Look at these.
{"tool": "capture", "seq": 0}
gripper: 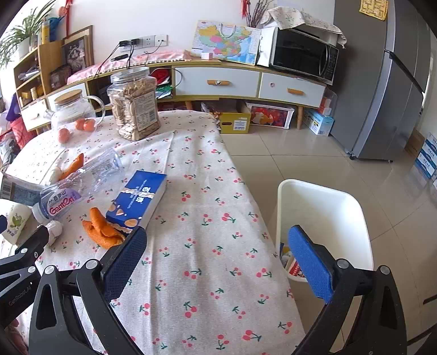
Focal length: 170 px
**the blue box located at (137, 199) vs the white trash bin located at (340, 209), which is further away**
the white trash bin

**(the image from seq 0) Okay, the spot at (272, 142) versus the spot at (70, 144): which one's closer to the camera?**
the spot at (70, 144)

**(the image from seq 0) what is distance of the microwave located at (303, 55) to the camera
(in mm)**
about 729 mm

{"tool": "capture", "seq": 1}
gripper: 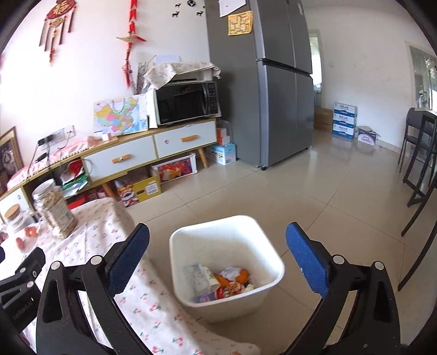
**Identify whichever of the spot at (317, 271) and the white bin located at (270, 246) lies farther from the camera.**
the white bin located at (270, 246)

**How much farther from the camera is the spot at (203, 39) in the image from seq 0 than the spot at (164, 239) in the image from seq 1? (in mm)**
133 mm

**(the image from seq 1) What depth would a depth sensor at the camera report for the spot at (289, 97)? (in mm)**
about 1119 mm

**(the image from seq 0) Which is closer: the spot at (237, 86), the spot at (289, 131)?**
the spot at (237, 86)

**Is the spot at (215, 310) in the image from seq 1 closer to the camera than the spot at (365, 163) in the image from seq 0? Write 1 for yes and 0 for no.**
1

